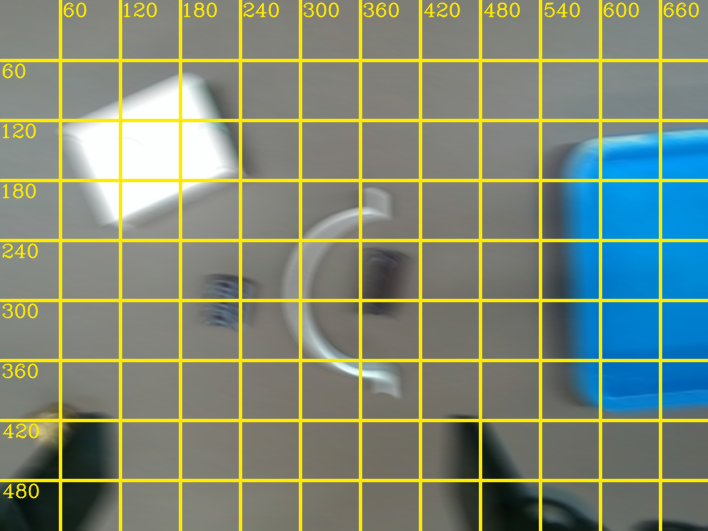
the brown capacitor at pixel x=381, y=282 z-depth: 55.6 cm
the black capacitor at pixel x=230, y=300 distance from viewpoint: 55.7 cm
